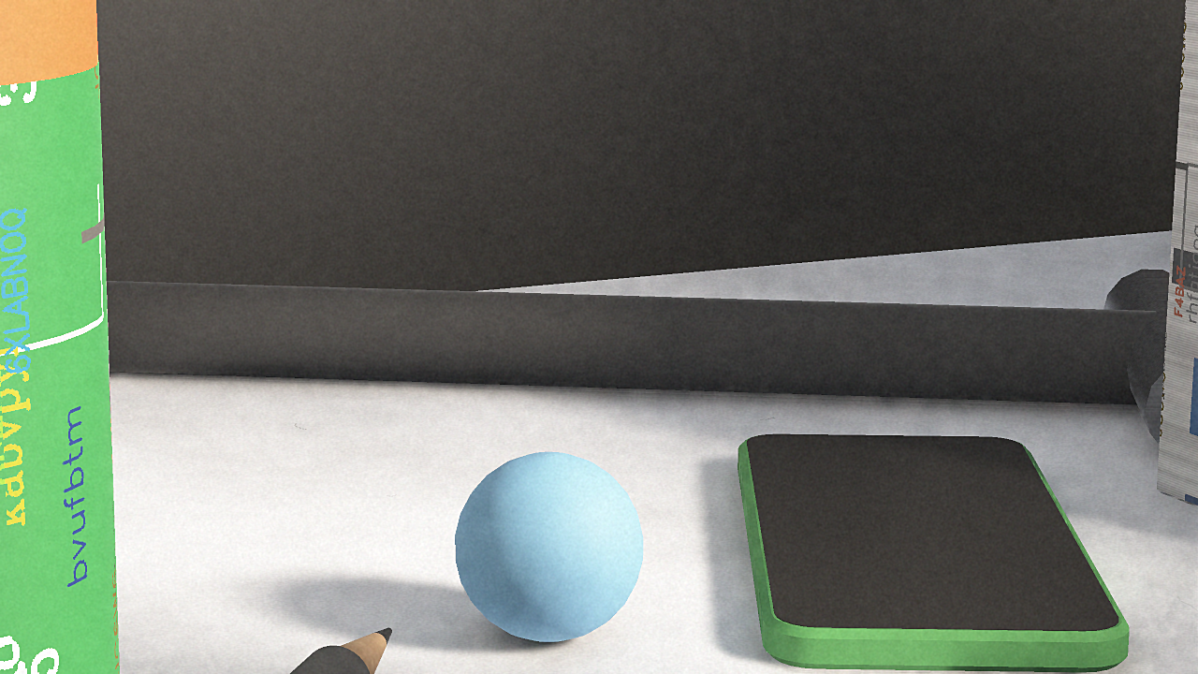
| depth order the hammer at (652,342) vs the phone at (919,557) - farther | hammer |
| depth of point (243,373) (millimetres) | 697 |
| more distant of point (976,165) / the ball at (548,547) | point (976,165) |
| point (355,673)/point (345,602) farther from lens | point (345,602) |
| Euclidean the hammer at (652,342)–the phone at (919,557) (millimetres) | 168 |
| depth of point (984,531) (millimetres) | 542 |
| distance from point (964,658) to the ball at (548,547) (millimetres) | 81 |
